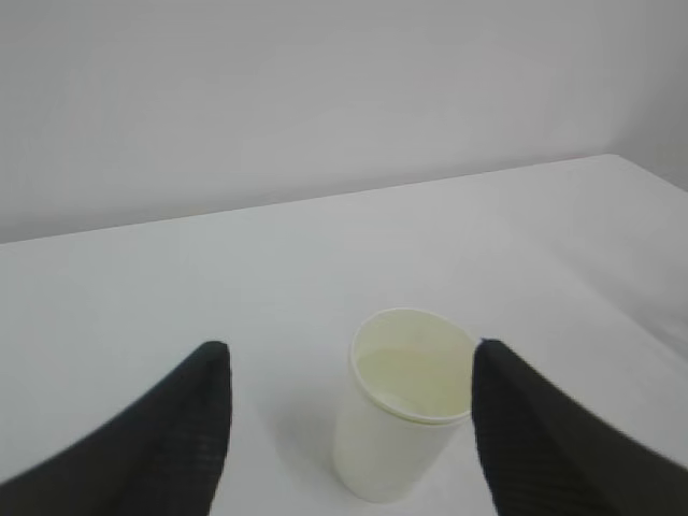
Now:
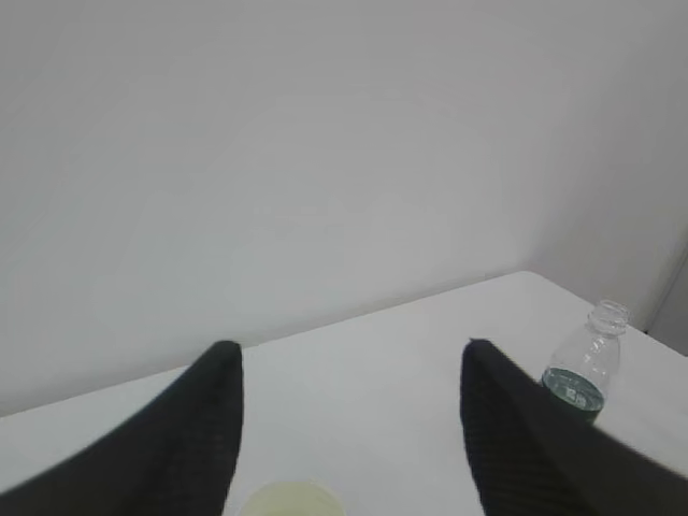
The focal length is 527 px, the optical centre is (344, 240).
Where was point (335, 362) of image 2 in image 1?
[416, 220]
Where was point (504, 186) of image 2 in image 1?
[619, 39]
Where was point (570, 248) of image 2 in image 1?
[663, 134]
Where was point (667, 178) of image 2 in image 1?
out of view
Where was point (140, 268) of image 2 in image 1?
[210, 74]
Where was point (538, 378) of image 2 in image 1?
[640, 257]
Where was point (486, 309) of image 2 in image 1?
[575, 185]
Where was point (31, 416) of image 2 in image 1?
[87, 237]
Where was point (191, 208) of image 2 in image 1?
[274, 0]
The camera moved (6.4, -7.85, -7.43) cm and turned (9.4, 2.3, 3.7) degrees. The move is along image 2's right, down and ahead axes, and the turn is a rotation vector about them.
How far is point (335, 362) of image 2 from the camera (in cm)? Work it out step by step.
Match in image 1: (416, 220)
Lens distortion: small
Without the rotation = (416, 220) rotated by (-9.4, -2.3, -3.7) degrees = (396, 303)
Shift in x = 396 - 335 = 61 px
Pixels from centre = 396 - 344 = 52 px
Depth = (focal length * move right - pixels from centre * move ahead) / shift = (527 * 6.4 - 52 * (-7.43)) / 61 = (3372.8 - (-386.36)) / 61 = 3759.16 / 61 = 61.6 cm
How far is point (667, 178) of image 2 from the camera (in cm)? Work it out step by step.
Match in image 1: out of view, so can't triangulate
Estimated depth ~ 115.5 cm
